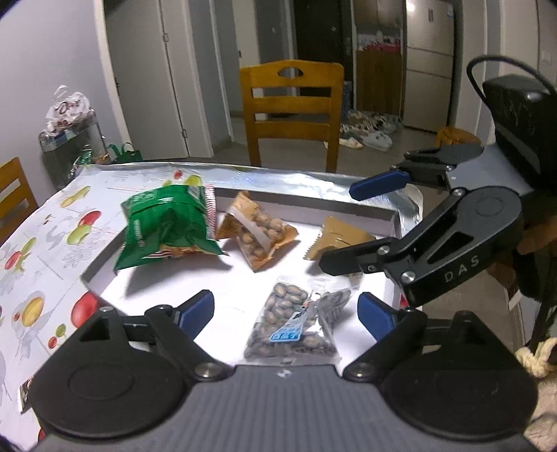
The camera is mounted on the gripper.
depth at the point at (103,236) ... 0.331m
the point at (101,201) distance to camera ... 0.421m
camera depth of the point at (375,81) ... 2.822m
the point at (104,176) depth value ... 0.491m
the point at (178,92) vs the point at (207,312) closest ... the point at (207,312)
dist the point at (103,236) to the point at (208,360) ... 0.371m
